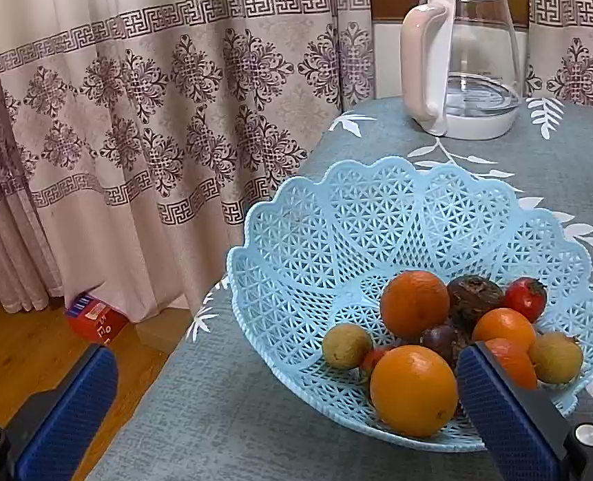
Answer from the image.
I want the one farther from the camera, point (264,358) or point (319,356).
Point (319,356).

How far away does point (385,405) sit from the point where this was shot? No need to be exact.
162 mm.

What depth would a depth sensor at the camera report for point (184,391)? No need to be exact.
225 mm.

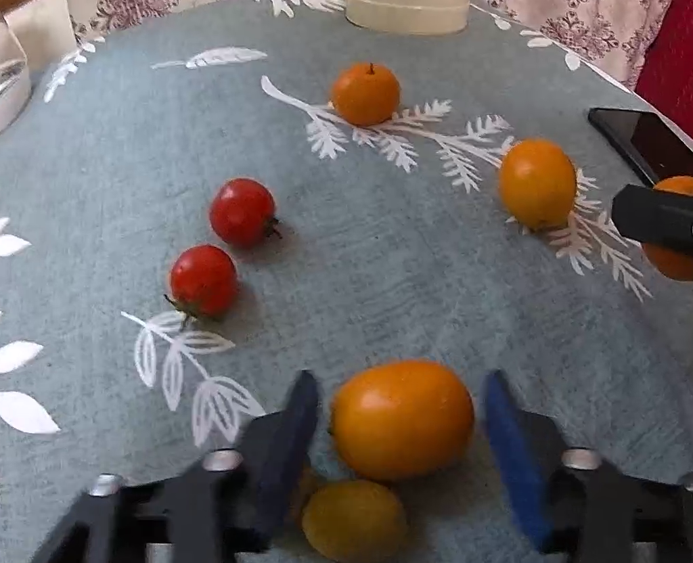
I want the one farther from the camera, point (493,27) or point (463,144).
Point (493,27).

How far away does point (309,22) sit from the point where this was shot? No need to be exact.
352 mm.

What depth would a depth sensor at the camera report for point (453,272)? No need to be exact.
166 mm.

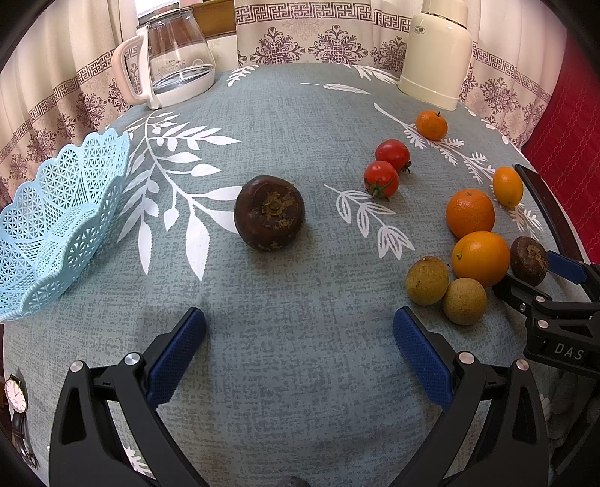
I want the one farther from the camera, point (301,302) or point (330,369).
Point (301,302).

How far away does point (150,168) sit from the point where this was shot? No need to be exact.
189 mm.

What depth would a depth sensor at the camera report for point (458,309)? No need to be exact.
95 mm.

